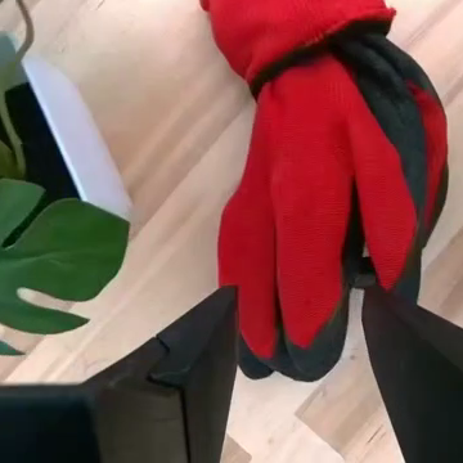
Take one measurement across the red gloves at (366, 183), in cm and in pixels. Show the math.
Physical size ≈ 8.0 cm
Endpoints: (234, 192), (447, 179)
Size in pixels = √((447 − 234)² + (192 − 179)²) = 213 px
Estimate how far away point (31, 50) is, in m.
0.197
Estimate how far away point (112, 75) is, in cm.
19.5
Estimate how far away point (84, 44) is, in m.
0.196
